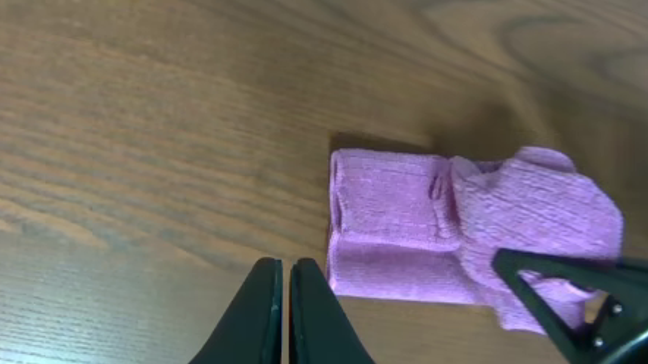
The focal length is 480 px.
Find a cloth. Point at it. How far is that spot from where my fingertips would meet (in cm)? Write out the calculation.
Where the fingertips would meet: at (280, 280), depth ≈ 9.5 cm
Cloth: at (431, 212), depth ≈ 34.5 cm
Ahead = object depth - fingertip depth = 34.5 - 9.5 = 25.0 cm
Right of the fingertips ≈ 10.7 cm
Down from the fingertips ≈ 3.9 cm
Straight-line distance = √(ahead² + right² + down²) = √(25.0² + 10.7² + 3.9²) = 27.5 cm
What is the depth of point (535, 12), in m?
0.462
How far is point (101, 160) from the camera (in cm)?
34.4
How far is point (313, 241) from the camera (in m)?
0.366
